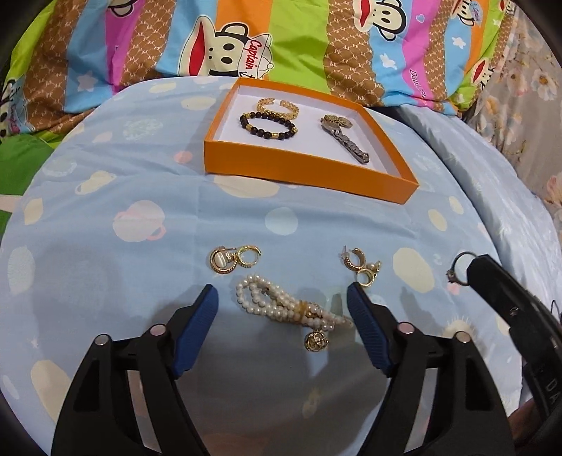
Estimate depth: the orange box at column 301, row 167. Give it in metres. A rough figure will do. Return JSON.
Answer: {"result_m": 0.17}
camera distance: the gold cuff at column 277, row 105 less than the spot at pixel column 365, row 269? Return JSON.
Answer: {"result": false}
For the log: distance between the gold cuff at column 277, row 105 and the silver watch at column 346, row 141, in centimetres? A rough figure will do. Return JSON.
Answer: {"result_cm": 12}
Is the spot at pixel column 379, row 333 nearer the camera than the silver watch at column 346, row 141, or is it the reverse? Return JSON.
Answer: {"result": "spot at pixel column 379, row 333"}
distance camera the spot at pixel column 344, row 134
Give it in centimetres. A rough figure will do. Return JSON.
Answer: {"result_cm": 26}
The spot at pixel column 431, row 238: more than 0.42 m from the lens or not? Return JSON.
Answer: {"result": false}
